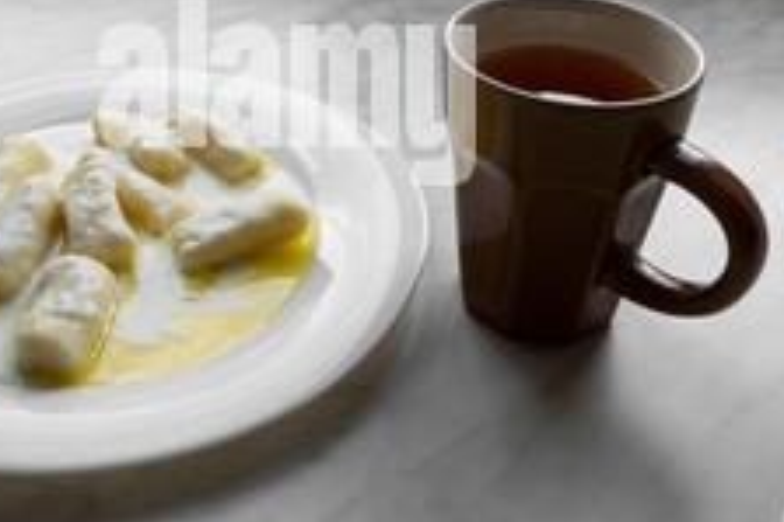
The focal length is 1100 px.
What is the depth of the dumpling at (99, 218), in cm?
46.6
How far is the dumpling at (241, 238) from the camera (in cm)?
45.9
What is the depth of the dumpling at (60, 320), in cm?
41.5
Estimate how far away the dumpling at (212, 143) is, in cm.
51.8
